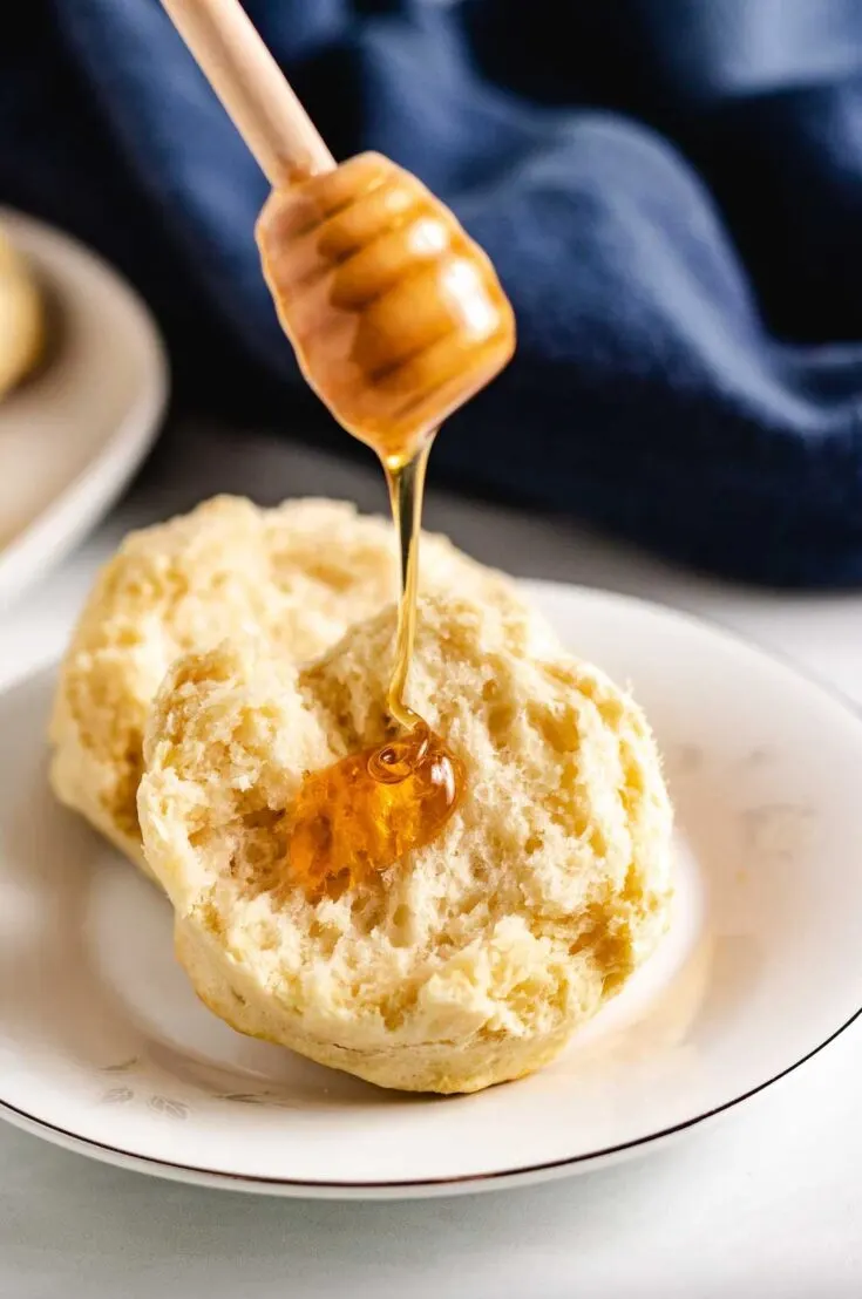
Measure the width of the biscuit at pixel (450, 899) from the image.
(A) 13 centimetres
(B) 24 centimetres
(C) 7 centimetres
(D) 46 centimetres
=> (C)
